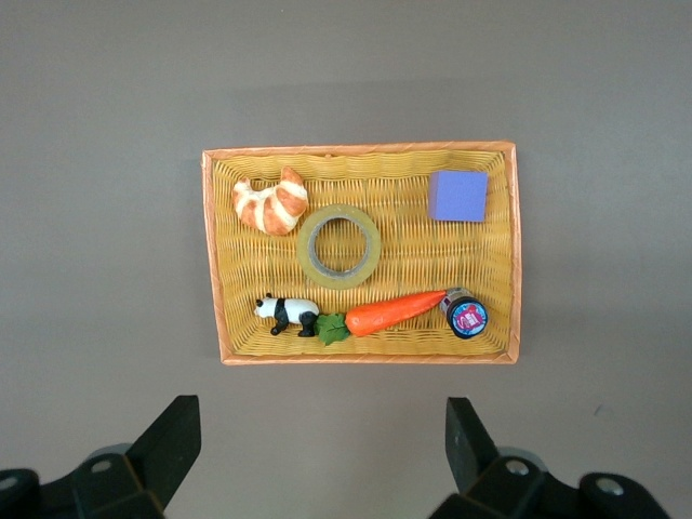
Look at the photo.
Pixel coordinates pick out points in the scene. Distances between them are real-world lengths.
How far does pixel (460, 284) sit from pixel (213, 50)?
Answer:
~0.472 metres.
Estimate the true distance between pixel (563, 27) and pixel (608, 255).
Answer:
~0.314 metres.
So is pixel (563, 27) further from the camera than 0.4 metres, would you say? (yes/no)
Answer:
Yes.
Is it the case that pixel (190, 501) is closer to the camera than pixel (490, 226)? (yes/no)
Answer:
No.
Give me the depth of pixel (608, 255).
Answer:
~0.583 metres.
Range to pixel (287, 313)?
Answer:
~0.578 metres.
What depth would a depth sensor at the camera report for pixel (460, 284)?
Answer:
~0.589 metres.
